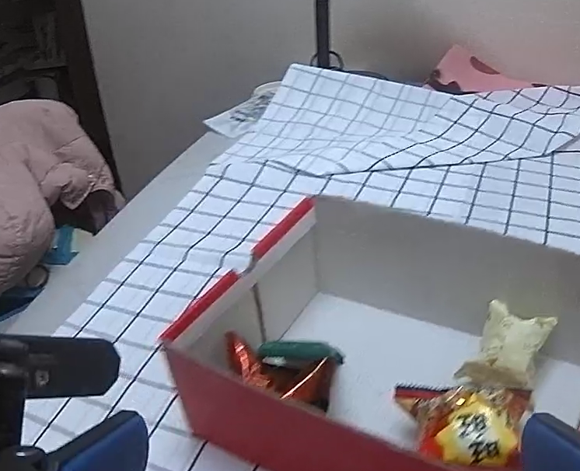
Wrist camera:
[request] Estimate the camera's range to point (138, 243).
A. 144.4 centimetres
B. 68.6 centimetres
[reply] B. 68.6 centimetres
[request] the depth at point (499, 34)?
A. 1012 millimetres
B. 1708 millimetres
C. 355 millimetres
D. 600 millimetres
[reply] A. 1012 millimetres
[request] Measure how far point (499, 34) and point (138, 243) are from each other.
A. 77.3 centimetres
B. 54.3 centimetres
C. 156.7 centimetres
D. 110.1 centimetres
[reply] A. 77.3 centimetres
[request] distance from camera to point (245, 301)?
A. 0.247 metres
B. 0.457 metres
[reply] B. 0.457 metres
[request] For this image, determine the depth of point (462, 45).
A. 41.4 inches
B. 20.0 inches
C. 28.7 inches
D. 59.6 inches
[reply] A. 41.4 inches
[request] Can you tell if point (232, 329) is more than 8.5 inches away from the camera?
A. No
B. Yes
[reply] B. Yes
